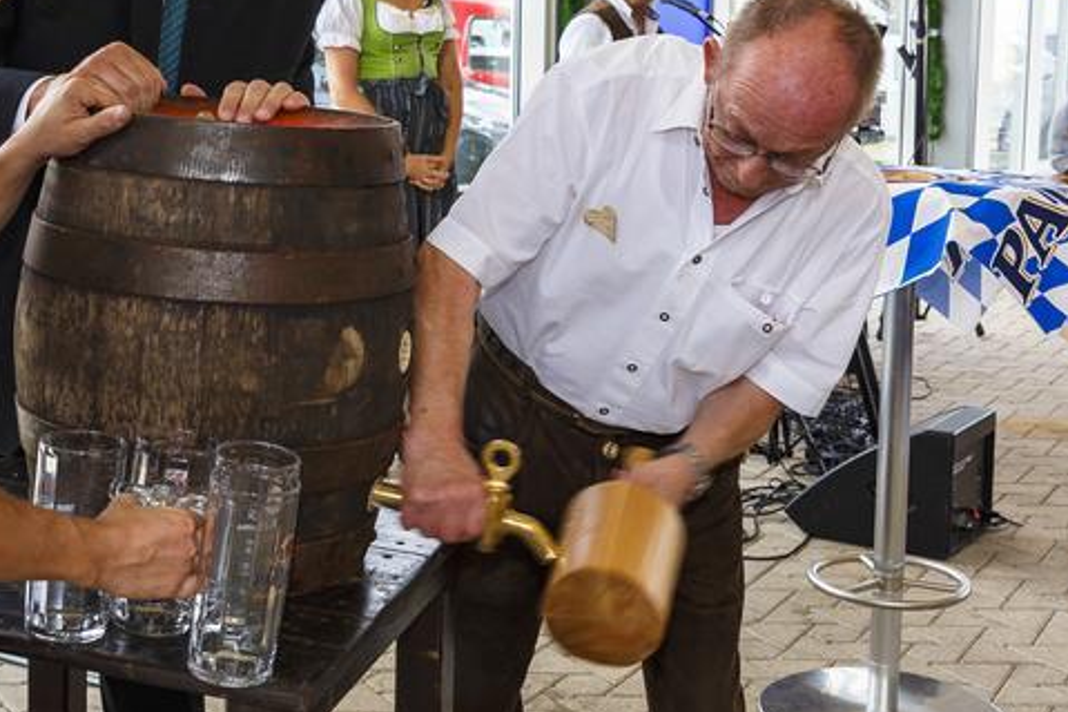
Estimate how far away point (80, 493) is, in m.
1.498
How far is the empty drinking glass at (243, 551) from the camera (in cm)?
141.7
